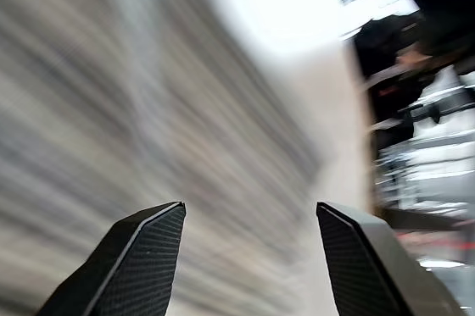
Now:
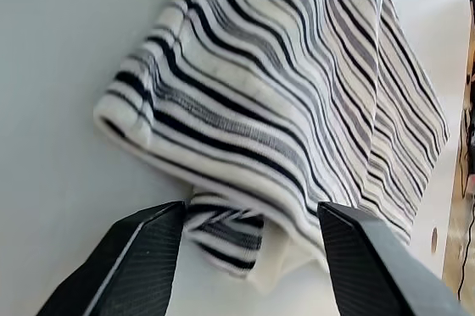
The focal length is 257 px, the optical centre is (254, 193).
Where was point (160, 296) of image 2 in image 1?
on the gripper
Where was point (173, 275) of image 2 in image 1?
on the gripper
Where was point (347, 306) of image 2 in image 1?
on the gripper
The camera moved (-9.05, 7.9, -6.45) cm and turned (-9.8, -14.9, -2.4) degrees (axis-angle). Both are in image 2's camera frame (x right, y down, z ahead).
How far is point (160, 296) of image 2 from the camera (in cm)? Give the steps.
In image 1: it moves with the camera, so can't triangulate
Depth by eye ≈ 8.2 cm
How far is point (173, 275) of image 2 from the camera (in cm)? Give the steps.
In image 1: it moves with the camera, so can't triangulate
Depth by eye ≈ 9.2 cm
